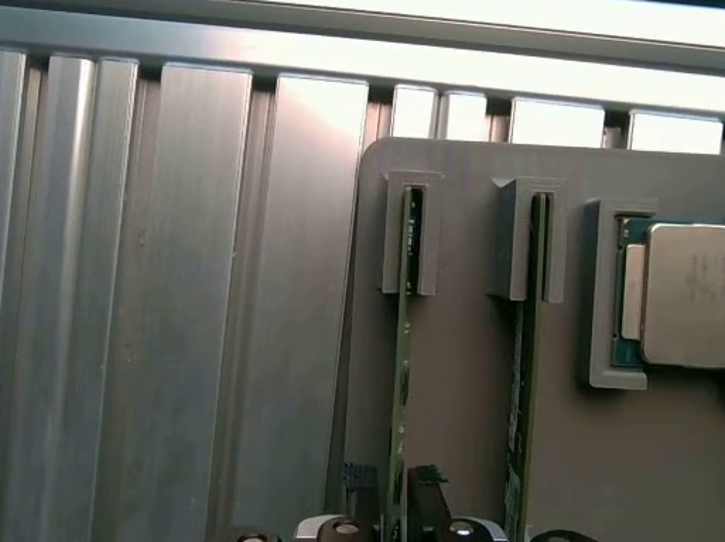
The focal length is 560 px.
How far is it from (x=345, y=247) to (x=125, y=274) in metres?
0.077

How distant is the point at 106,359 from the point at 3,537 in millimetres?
72

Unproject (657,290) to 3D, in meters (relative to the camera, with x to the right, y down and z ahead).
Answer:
(0.088, 0.006, 0.164)

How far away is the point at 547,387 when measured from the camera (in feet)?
0.586

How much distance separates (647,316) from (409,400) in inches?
3.03

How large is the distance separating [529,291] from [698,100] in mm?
96

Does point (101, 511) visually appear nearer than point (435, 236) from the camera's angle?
No

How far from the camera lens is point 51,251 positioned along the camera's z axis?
19.1cm

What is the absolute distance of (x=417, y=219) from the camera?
0.160 m

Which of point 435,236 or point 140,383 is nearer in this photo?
point 435,236

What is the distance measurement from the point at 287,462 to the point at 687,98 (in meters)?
0.183

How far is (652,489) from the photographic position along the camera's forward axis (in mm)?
179

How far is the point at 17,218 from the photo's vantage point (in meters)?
0.191

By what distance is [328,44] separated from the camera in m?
0.188

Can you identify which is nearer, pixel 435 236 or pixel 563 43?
pixel 435 236

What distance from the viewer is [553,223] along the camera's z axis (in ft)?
0.510

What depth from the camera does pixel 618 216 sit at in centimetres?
16.8

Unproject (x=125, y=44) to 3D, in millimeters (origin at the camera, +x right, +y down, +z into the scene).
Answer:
(-81, -78, 189)

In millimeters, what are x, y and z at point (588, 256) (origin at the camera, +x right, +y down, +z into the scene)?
(71, -5, 175)

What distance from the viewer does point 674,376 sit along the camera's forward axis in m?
0.178

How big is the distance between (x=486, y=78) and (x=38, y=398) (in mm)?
189
